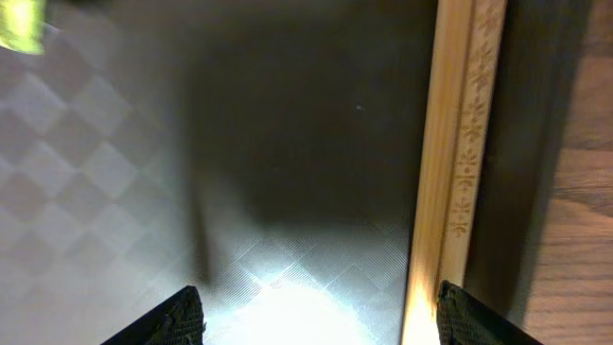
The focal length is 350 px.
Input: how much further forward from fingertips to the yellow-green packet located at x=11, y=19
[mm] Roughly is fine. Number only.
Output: 20
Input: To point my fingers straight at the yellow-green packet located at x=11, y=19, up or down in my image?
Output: up
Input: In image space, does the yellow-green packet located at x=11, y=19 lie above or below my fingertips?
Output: above
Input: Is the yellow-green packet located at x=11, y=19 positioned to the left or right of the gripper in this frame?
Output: left
